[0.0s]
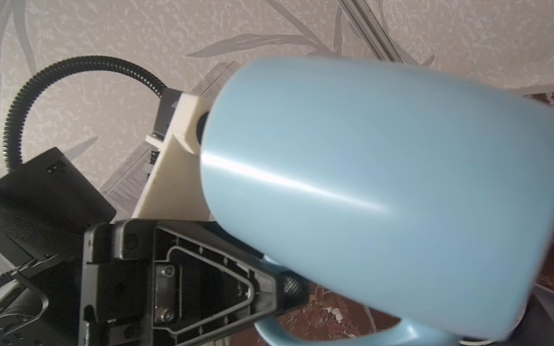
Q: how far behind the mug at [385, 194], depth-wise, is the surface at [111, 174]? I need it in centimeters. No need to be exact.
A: 55 cm
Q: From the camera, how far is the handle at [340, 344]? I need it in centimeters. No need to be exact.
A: 11 cm
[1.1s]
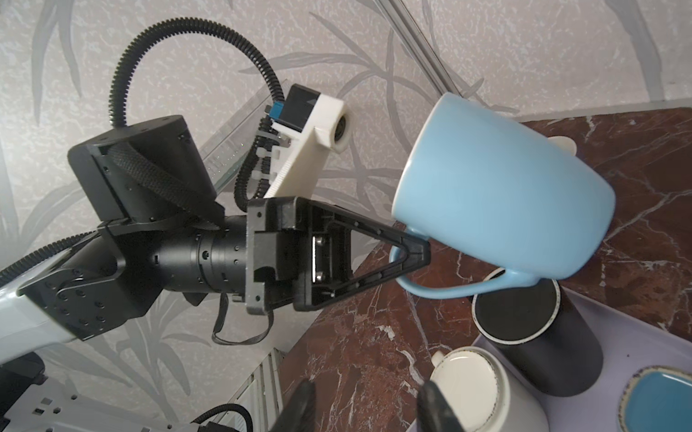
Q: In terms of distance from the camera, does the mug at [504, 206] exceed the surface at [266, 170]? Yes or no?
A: No
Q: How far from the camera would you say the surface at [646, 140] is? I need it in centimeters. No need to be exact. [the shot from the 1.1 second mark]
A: 39 cm
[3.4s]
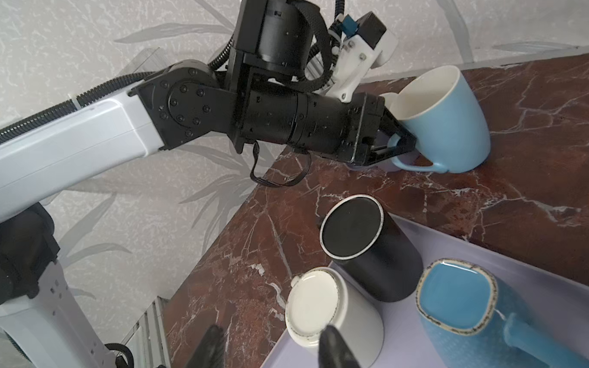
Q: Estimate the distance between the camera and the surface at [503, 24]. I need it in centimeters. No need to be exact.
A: 47 cm
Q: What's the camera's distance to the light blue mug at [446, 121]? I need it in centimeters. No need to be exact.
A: 33 cm
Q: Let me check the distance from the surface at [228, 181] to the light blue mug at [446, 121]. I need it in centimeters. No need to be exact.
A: 58 cm
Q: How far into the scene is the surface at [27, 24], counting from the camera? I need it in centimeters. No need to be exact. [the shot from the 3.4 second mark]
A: 51 cm
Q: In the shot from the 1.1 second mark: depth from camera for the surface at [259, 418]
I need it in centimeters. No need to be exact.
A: 62 cm
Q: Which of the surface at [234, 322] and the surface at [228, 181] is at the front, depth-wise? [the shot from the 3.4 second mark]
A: The surface at [234, 322]
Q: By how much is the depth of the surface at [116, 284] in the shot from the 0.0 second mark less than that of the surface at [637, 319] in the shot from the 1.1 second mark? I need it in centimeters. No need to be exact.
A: 13 cm
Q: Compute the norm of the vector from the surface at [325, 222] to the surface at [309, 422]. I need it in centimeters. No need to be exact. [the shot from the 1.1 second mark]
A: 13 cm
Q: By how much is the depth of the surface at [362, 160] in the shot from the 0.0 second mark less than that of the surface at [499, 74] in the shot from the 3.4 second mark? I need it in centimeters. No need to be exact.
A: 39 cm
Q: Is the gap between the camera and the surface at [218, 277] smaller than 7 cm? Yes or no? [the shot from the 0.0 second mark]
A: No
